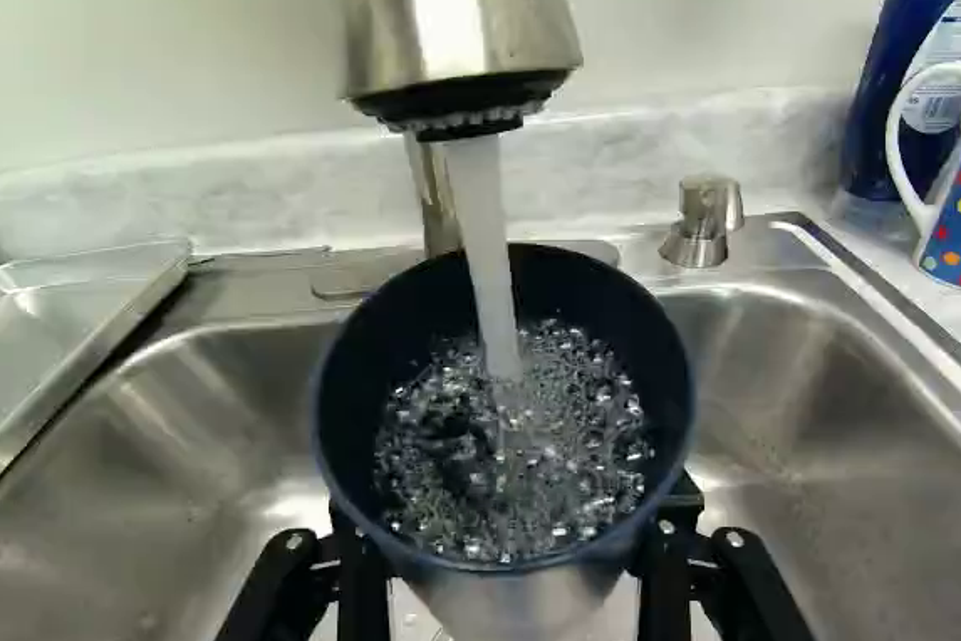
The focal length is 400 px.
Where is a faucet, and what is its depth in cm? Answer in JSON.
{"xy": [460, 41], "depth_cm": 6.9}
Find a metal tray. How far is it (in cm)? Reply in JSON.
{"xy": [106, 296], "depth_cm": 35.2}
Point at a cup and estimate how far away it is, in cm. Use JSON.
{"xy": [953, 255], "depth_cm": 25.1}
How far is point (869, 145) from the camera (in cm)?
28.4
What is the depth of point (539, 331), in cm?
14.0
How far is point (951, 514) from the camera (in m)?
0.188
